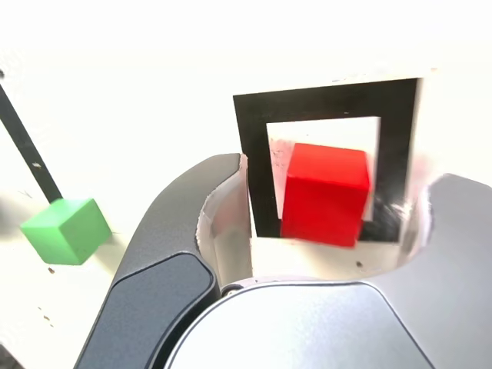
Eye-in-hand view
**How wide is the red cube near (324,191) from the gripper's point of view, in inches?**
1.6 inches

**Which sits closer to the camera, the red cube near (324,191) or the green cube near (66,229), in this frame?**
the red cube

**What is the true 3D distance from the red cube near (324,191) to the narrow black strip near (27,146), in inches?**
9.2 inches

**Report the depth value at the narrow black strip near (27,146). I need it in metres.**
0.238 metres

